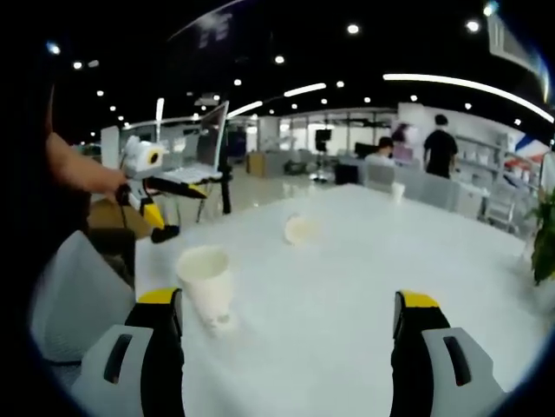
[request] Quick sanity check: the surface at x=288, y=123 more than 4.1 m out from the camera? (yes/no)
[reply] Yes
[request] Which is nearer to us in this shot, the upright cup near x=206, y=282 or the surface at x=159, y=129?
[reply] In the depth comparison of the upright cup near x=206, y=282 and the surface at x=159, y=129, the closer one is the upright cup near x=206, y=282.
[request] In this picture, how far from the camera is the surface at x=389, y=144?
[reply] Relative to the camera, the surface at x=389, y=144 sits at a depth of 1.90 m.
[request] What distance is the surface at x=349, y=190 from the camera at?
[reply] Measured from the camera, the surface at x=349, y=190 is 1.00 m away.
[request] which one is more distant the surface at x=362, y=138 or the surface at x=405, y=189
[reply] Between the surface at x=362, y=138 and the surface at x=405, y=189, the greater distance from the camera belongs to the surface at x=362, y=138.
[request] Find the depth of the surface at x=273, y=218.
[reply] In camera coordinates, the surface at x=273, y=218 has a depth of 0.61 m.
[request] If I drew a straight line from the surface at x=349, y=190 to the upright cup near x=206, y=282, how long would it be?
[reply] The vector from the surface at x=349, y=190 to the upright cup near x=206, y=282 has a length of 0.96 m.
